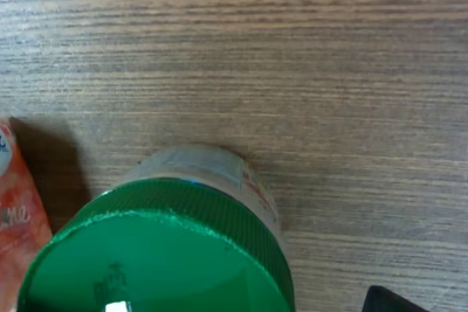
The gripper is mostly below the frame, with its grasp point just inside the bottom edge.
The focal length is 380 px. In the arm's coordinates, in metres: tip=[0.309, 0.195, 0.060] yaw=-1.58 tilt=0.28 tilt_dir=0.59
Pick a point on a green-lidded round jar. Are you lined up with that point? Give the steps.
Green-lidded round jar: at (157, 292)
Going straight down, the gripper lands at: (178, 304)
Error right in the image: about -0.003 m
Error up in the image: about 0.010 m
Image right, in the arm's axes = (cos(yaw), sin(yaw)) = (cos(-1.58), sin(-1.58)) = (-0.009, -1.000)
Image up, in the arm's axes = (-sin(yaw), cos(yaw)) = (1.000, -0.009)
Move = error right * image right + error up * image up = -0.003 * (-0.009, -1.000) + 0.010 * (1.000, -0.009) = (0.010, 0.003) m
New position = tip + move = (0.309, 0.195) + (0.010, 0.003) = (0.319, 0.198) m
Distance to move = sqrt(0.010^2 + 0.003^2) = 0.010 m
Lined up (within 0.02 m)? 0.010 < 0.02, so yes
